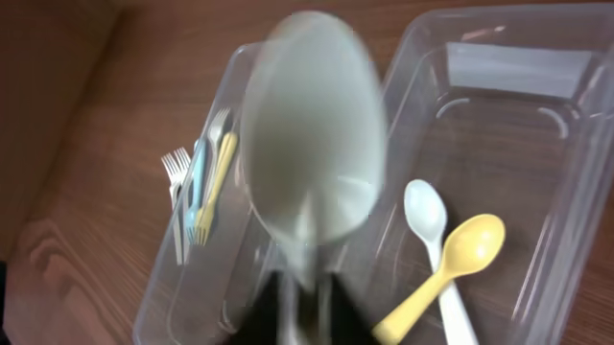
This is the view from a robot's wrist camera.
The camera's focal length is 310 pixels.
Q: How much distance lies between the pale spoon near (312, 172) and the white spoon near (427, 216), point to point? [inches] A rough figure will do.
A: 8
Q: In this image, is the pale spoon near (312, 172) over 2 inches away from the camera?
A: yes
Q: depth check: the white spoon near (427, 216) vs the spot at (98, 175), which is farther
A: spot at (98, 175)
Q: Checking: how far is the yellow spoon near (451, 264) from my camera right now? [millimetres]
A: 244
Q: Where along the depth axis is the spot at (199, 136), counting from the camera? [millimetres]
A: 486
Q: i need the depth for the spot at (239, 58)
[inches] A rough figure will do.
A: 13
